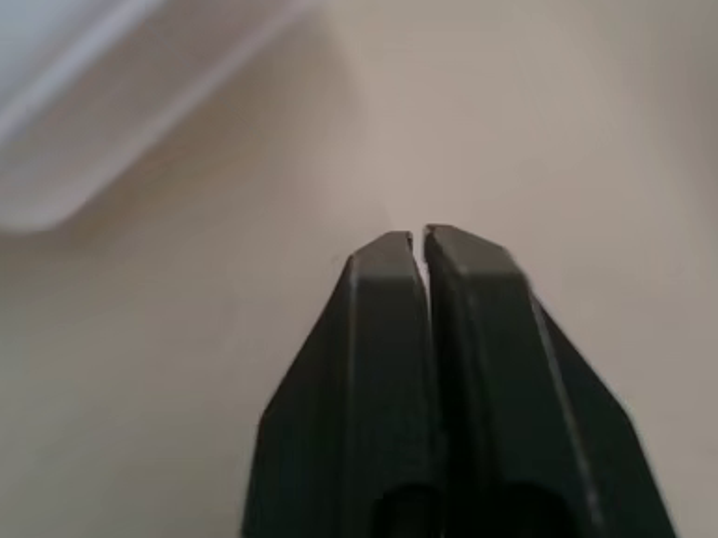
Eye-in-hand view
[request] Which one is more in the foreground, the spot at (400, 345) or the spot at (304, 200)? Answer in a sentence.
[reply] When the spot at (400, 345) and the spot at (304, 200) are compared by distance to the camera, the closer is the spot at (400, 345).
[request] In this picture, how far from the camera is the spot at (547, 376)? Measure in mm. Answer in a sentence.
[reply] The image puts the spot at (547, 376) at a depth of 64 mm.
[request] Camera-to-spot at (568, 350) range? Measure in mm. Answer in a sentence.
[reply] From the viewpoint of this photo, the spot at (568, 350) is 69 mm away.
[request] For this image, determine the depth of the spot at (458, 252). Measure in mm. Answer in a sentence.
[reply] The distance between the camera and the spot at (458, 252) comes out to 80 mm.
